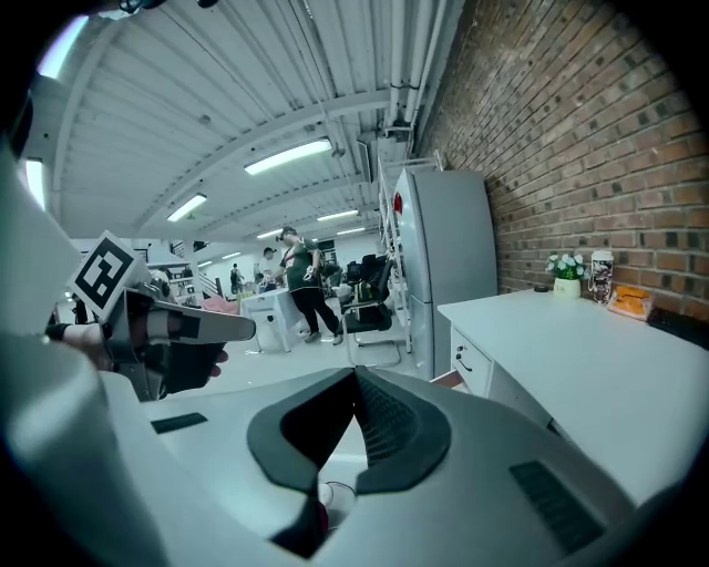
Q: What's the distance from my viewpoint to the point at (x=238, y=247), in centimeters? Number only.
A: 373.2
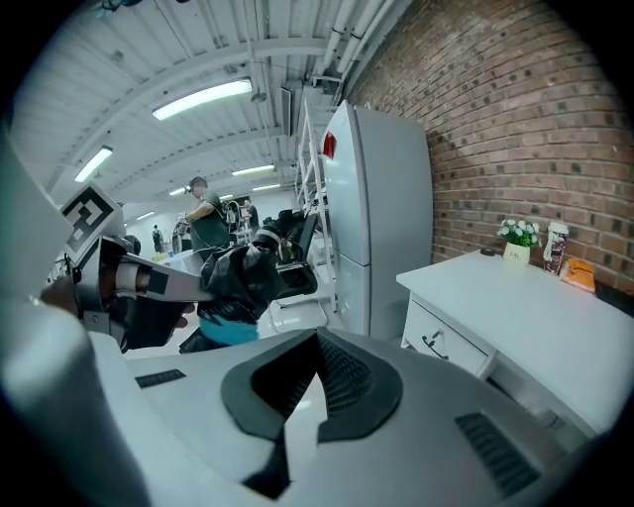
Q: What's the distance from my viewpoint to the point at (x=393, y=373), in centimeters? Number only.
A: 5.1
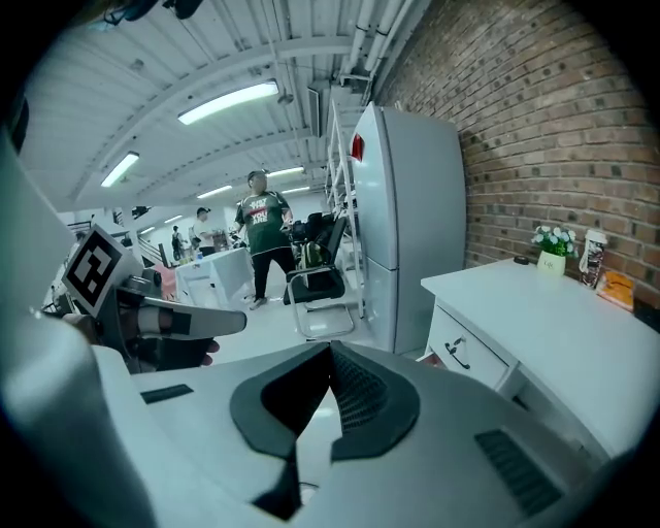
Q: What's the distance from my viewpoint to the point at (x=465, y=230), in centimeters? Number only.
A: 73.9
